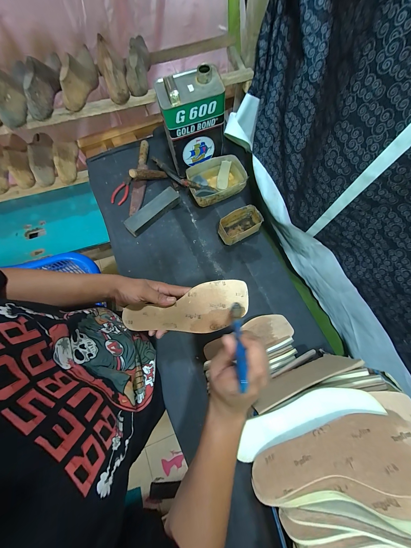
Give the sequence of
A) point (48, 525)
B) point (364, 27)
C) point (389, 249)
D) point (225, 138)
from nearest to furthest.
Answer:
point (48, 525) < point (364, 27) < point (389, 249) < point (225, 138)

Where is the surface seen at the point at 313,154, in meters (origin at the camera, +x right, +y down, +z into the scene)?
(0.296, -0.327, 0.547)

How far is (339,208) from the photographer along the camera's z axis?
540 millimetres

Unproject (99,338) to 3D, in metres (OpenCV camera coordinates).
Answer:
(-0.178, 0.108, 0.336)

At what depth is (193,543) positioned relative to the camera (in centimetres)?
26.5

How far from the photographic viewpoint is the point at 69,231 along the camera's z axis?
95.5cm

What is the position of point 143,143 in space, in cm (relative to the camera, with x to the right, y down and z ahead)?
(-21.8, -46.2, 71.0)

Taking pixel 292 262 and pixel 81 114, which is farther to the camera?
pixel 292 262

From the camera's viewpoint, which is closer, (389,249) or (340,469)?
(340,469)

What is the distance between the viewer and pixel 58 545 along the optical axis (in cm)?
15.1

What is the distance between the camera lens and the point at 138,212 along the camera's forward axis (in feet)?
2.067

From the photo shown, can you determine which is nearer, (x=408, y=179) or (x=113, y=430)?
(x=113, y=430)

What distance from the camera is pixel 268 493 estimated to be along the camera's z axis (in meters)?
0.277

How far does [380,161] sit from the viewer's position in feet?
1.321

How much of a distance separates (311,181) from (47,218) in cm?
112.4

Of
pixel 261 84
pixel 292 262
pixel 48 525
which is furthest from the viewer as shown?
pixel 292 262

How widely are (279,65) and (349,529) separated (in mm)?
1027

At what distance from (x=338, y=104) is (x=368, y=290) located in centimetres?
48.7

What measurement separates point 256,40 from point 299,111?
24.1 cm

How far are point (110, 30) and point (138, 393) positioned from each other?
124.3cm

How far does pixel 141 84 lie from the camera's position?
54.4cm

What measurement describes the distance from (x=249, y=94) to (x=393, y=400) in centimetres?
84.9

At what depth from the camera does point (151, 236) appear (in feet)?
2.111
